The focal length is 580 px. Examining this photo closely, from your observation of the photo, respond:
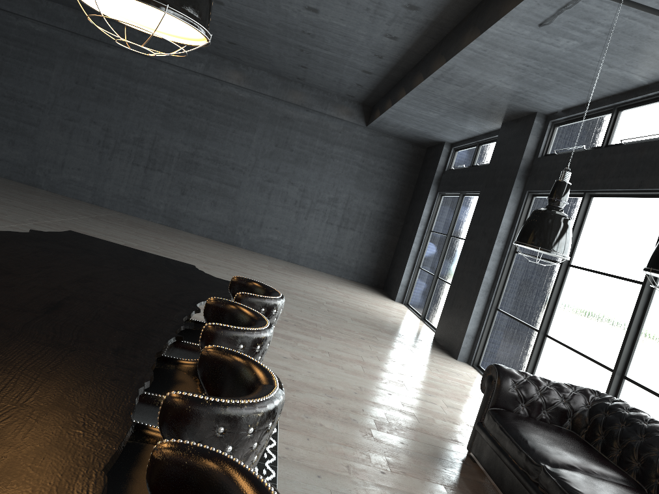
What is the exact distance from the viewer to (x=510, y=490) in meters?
3.95

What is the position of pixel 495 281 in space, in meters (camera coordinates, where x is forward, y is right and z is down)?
(8.50, 2.44, 0.51)

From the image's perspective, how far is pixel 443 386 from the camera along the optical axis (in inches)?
266

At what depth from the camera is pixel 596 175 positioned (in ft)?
21.6

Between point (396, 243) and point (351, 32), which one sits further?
point (396, 243)

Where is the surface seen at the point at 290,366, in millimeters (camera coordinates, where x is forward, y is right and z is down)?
(5687, -381, 1177)

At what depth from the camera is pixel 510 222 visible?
27.8 feet

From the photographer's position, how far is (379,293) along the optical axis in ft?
45.5

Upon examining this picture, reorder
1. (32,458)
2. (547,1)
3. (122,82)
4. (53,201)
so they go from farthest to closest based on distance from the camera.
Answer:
(122,82) → (53,201) → (547,1) → (32,458)

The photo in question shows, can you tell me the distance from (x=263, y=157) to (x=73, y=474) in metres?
13.5

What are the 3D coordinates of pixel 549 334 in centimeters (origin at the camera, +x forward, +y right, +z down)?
(677, 258, 103)

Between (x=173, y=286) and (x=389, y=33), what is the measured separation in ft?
21.4

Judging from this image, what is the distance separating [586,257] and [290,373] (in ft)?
11.7

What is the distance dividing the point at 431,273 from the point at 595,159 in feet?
18.6

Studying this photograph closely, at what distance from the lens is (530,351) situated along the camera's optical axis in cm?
711

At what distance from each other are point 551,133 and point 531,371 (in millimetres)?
3480

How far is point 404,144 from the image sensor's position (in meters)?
14.6

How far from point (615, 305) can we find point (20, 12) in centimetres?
1406

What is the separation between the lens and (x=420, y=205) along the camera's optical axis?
44.4 feet

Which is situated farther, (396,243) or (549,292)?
(396,243)

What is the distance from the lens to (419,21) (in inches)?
303

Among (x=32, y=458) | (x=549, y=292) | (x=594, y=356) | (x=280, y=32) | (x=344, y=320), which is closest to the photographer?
(x=32, y=458)

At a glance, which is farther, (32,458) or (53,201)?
(53,201)
